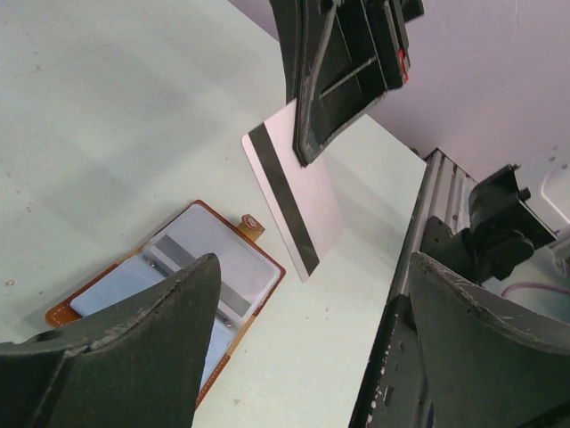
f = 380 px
(1) How far does the camera sit from the surface at (424, 244)? (Unit: centimetres) Answer in a sentence.
Solution: The camera is 47.1 centimetres from the surface at (424, 244).
(2) Give the depth of the surface at (248, 377) relative to the camera. (Unit: centimetres) Tell me briefly.
Solution: Close to 28.0 centimetres.
(3) Determine whether the surface at (549, 375) or the surface at (567, 97) is closer to the camera. Tell me briefly.
Solution: The surface at (549, 375), I think.
(4) depth from camera for the surface at (219, 109)
(Unit: centimetres) Tell me briefly.
Solution: Somewhere near 45.0 centimetres.
(5) Answer this for the image: the surface at (549, 78) closer to the camera than the surface at (460, 317)? (Y/N)
Solution: N
